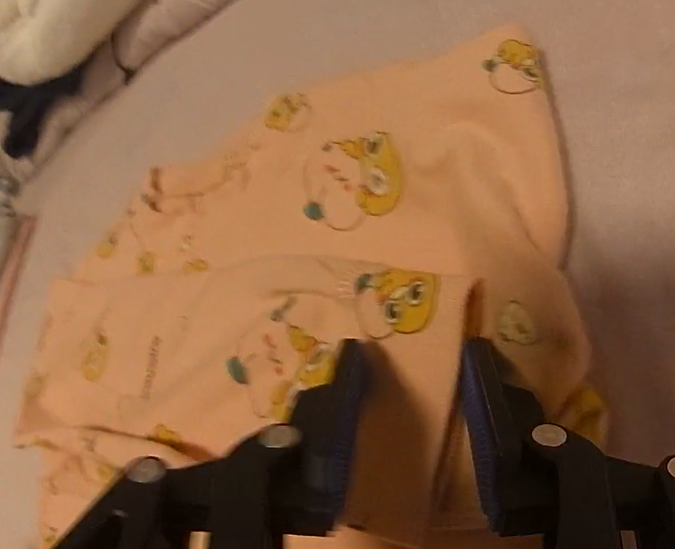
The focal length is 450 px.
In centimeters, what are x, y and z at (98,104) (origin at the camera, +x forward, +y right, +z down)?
(51.2, -33.0, -21.5)

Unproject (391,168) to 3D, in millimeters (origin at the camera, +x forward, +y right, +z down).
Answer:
(146, 18, -35)

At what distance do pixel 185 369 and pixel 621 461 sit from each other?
15.7 centimetres

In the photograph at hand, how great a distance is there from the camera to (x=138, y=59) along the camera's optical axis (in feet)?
1.440

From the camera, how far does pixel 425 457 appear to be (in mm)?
101

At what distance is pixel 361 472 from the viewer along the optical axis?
4.22 inches

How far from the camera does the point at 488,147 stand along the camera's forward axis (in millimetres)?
124

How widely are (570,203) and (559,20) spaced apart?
0.079 metres

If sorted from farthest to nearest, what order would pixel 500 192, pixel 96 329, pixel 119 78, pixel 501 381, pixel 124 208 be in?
pixel 119 78 > pixel 124 208 > pixel 96 329 > pixel 500 192 > pixel 501 381

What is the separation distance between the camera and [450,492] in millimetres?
97

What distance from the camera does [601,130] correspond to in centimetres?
10.6

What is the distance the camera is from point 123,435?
0.620ft

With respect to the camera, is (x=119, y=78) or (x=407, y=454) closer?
(x=407, y=454)

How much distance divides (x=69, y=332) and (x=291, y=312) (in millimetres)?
212

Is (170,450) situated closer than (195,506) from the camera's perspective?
No

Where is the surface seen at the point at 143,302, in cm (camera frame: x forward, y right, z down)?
(21.6, -10.0, 1.6)

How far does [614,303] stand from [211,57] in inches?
13.12

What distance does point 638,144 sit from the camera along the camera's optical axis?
3.84 inches

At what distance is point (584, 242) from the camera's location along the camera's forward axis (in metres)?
0.099

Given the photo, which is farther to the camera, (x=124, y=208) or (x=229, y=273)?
(x=124, y=208)

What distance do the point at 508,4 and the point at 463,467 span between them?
0.547 ft

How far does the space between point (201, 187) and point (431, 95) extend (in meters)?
0.132

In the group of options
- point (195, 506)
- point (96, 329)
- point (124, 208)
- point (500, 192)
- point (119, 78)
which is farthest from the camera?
point (119, 78)
